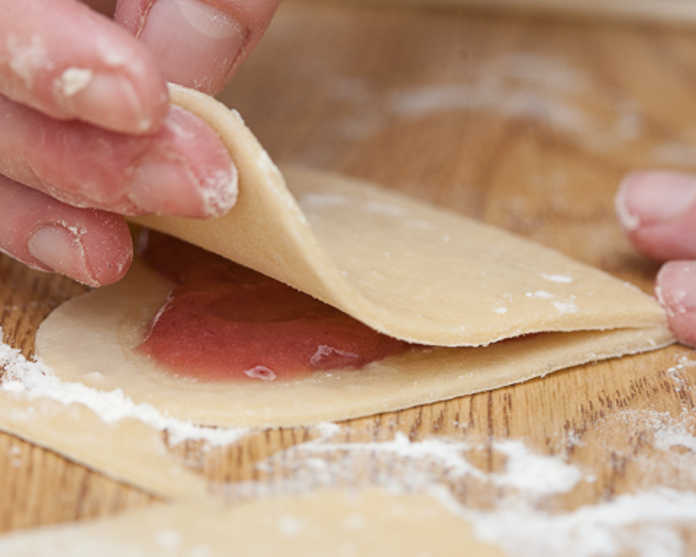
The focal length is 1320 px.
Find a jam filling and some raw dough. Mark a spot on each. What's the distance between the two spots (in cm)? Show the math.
Jam filling: pixel (248, 324), depth ≈ 21.6 cm
Raw dough: pixel (371, 285), depth ≈ 21.7 cm
Gap in the image plane ≈ 2.1 cm
Depth gap = 21.7 − 21.6 = 0.1 cm
Straight-line distance = √(gap in the image plane² + depth gap²) = √(2.1² + 0.1²) = 2.1 cm
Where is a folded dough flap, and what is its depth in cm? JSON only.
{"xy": [399, 256], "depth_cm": 23.3}
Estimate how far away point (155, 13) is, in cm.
20.1
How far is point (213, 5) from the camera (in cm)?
20.2
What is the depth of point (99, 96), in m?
0.181
